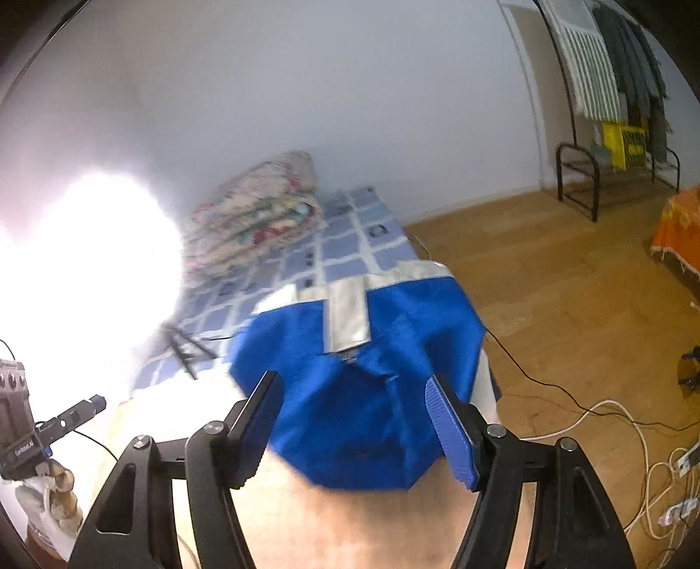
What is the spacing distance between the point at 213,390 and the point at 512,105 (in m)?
1.847

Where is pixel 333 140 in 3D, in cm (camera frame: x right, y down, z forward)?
(-9.0, -80.2, 117.7)

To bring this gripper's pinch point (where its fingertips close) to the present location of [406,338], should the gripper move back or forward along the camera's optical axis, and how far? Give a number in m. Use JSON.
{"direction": "forward", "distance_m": 0.164}

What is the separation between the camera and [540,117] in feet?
3.318

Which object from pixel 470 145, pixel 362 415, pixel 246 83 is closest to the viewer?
pixel 362 415

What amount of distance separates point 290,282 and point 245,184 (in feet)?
1.514

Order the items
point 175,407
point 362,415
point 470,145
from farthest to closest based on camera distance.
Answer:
1. point 470,145
2. point 175,407
3. point 362,415

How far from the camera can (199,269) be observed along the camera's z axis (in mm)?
1044

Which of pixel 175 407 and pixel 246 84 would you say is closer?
pixel 175 407

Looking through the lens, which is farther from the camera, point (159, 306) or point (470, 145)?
point (470, 145)

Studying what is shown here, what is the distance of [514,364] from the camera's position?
0.647 metres

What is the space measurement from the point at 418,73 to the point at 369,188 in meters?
0.700

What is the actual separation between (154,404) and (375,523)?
2.047 ft

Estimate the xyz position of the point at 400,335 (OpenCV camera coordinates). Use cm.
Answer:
(5.7, 4.0, 30.0)

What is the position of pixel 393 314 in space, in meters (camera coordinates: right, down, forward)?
(0.054, 0.018, 0.338)

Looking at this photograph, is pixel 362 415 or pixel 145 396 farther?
pixel 145 396

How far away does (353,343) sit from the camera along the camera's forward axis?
0.330 meters

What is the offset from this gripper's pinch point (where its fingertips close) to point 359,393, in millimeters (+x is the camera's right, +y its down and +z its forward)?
(9, 70, 165)

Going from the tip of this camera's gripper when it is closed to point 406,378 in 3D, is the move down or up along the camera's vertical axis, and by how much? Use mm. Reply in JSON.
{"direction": "down", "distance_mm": 46}

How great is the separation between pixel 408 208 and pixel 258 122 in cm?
94.1

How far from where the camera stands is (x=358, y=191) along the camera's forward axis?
4.260 ft

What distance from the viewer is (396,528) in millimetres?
234

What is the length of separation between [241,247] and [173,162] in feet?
2.459

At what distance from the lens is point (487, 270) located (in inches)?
38.21

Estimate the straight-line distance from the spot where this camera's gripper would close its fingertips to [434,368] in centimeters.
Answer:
17.6

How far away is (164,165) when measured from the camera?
1.078 meters

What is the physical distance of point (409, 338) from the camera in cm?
29.1
